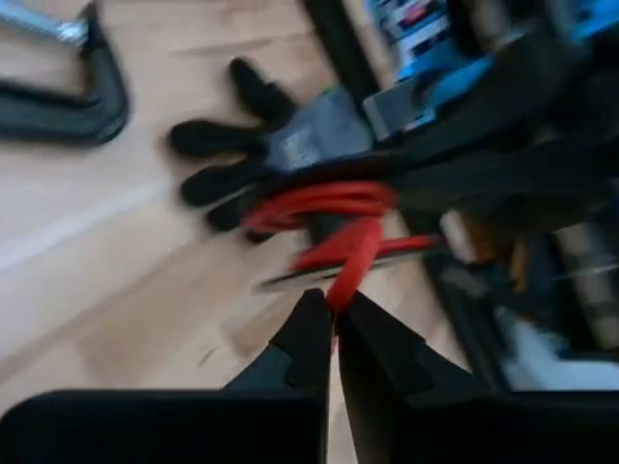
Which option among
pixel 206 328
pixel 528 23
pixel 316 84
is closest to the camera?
pixel 528 23

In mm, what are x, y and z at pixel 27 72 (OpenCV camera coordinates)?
(-152, -86, 215)

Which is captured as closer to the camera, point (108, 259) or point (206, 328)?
point (108, 259)

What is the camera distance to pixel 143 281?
0.238m

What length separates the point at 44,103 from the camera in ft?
0.683

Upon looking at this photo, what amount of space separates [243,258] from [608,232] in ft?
0.702

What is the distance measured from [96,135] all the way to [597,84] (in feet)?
0.772

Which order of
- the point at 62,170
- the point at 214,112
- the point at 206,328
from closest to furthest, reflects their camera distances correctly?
the point at 62,170, the point at 206,328, the point at 214,112

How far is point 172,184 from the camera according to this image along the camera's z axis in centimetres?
27.0

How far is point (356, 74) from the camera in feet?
1.596

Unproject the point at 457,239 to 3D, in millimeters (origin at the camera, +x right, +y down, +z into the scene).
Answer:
(214, 11, 621)

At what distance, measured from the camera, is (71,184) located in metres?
0.219

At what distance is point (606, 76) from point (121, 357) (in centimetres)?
25.1

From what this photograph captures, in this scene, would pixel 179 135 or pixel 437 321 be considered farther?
pixel 437 321

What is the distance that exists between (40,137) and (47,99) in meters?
0.020

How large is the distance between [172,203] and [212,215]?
2.8 cm

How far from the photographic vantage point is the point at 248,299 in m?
0.297

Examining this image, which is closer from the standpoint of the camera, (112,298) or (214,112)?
(112,298)

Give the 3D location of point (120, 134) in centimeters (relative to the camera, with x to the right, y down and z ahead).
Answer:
(-11.6, -6.0, 24.9)

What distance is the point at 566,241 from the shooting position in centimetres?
18.0

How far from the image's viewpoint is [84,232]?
21.8 cm

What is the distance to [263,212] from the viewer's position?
15.8cm

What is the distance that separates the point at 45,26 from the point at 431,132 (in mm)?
211
